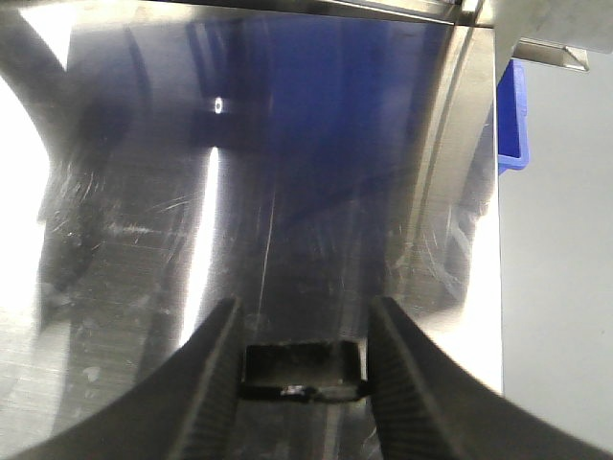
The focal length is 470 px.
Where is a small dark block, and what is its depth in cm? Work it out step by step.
Position in the image: (302, 369)
Endpoints: (302, 343), (305, 402)
Span in pixels = sqrt((305 - 302)^2 + (402 - 343)^2) = 59 px
Real span: about 1.2 cm
Distance = focal length * real span / span in pixels = 470 * 1.2 / 59 = 9.6 cm
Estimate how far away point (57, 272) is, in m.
0.355
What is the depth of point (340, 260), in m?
0.358
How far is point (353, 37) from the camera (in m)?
0.468
